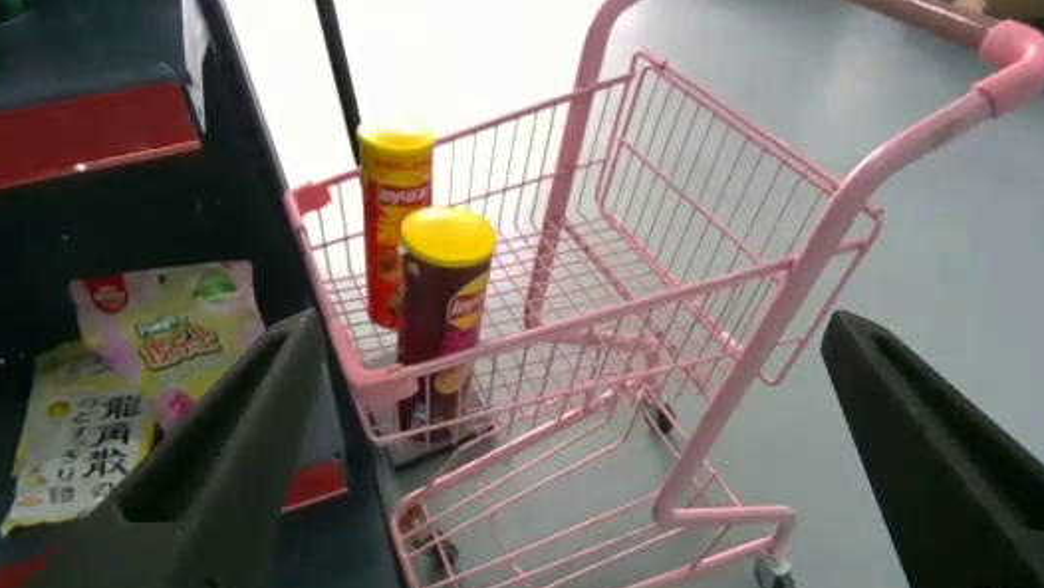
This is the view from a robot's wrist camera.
Query: In pixel coordinates with the origin at the top-left and y increasing downward, which has the smaller y value: the cart or the yellow lid?
Result: The yellow lid.
Query: If both were identical tools, which would look larger to this wrist camera, the cart or the yellow lid?
Result: The yellow lid.
